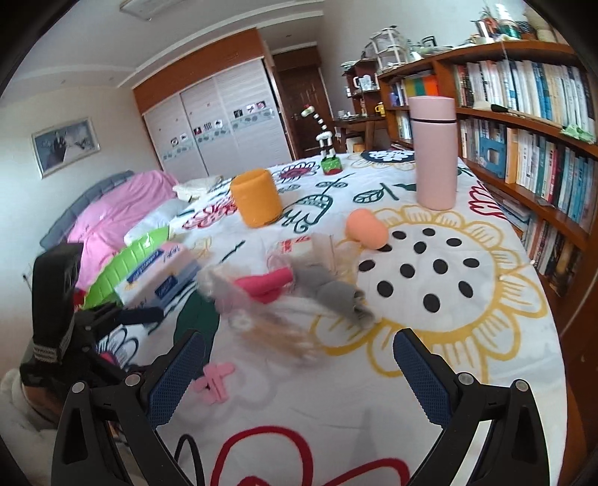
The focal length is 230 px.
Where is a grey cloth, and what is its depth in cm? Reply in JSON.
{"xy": [341, 297], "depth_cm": 16.7}
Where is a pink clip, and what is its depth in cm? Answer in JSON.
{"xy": [210, 388], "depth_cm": 16.6}
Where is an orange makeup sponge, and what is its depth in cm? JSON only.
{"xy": [364, 228], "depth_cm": 24.2}
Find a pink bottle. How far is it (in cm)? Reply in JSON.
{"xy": [432, 115], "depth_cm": 19.7}
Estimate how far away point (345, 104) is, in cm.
311.1
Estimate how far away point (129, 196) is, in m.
1.665
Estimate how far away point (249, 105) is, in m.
2.879
